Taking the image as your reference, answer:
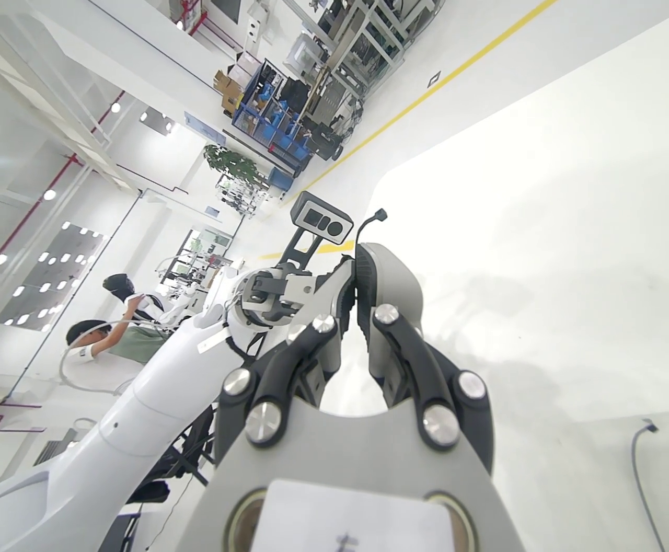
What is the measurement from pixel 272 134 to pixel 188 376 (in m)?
4.99

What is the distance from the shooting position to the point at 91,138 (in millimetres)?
4695

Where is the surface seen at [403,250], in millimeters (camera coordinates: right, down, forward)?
(92, -14, 435)

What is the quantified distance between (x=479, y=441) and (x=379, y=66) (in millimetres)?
4499

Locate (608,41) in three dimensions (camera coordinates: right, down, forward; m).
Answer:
(1.114, -0.954, 1.008)

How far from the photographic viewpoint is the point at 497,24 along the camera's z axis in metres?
1.74

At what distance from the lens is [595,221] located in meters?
0.23

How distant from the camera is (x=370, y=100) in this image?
345.0 cm

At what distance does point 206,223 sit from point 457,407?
720.6 cm

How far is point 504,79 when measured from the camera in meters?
1.43

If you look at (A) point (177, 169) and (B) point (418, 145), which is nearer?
(B) point (418, 145)

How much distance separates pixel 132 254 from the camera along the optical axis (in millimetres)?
5504

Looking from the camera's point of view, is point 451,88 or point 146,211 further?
point 146,211

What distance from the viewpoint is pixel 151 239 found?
5.67 m

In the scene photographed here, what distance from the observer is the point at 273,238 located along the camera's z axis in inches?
166.30

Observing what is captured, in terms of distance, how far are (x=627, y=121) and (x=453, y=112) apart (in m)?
1.75

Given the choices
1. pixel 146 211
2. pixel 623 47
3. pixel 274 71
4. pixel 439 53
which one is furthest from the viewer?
pixel 146 211
